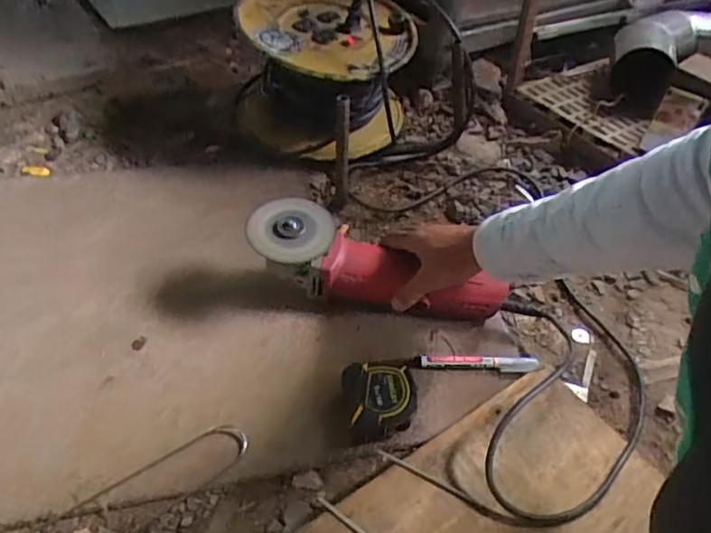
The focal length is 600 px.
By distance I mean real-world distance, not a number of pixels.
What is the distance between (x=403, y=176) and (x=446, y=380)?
1.204 ft

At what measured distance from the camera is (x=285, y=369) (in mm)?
647

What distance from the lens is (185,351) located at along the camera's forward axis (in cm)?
65.8

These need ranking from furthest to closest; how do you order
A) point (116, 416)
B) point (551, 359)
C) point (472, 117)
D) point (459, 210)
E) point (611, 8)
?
1. point (611, 8)
2. point (472, 117)
3. point (459, 210)
4. point (551, 359)
5. point (116, 416)

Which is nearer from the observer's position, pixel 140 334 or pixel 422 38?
pixel 140 334

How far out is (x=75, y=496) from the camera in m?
0.55

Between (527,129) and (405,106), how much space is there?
21.3 centimetres

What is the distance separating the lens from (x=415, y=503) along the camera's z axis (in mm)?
527

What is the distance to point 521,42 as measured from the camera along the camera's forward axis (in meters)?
1.20

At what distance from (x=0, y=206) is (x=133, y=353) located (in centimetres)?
28.2

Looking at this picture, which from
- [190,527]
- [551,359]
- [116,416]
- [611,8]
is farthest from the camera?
[611,8]

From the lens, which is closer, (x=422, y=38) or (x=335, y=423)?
(x=335, y=423)

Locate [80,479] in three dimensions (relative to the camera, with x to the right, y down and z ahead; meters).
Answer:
(-0.247, 0.192, 0.562)

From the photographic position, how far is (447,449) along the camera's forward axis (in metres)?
0.57

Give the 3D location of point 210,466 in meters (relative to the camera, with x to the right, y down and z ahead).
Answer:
(-0.137, 0.190, 0.580)

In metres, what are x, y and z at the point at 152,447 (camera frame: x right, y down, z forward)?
(-0.193, 0.173, 0.588)

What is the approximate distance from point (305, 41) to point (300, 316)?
0.42 metres

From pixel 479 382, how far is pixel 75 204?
21.10 inches

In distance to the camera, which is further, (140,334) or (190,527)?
(140,334)

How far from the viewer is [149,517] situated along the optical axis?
21.59 inches

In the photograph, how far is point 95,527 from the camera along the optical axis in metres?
0.54

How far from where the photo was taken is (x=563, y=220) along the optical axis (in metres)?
0.52

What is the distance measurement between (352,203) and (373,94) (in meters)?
0.17
